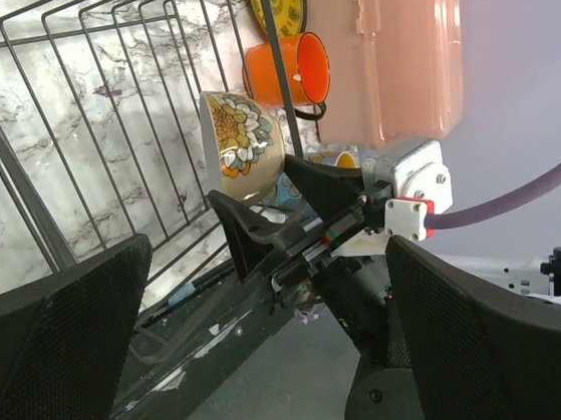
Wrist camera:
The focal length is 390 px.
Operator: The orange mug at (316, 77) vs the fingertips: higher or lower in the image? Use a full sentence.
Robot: In the image, the orange mug at (316, 77) appears higher than the fingertips.
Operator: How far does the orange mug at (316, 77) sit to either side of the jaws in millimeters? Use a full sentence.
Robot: Measured left/right from the fingertips, the orange mug at (316, 77) sits 49 mm to the right.
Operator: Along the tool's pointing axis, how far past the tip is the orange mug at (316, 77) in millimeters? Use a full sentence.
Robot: The approach depth from the fingertips to the orange mug at (316, 77) is about 373 mm.
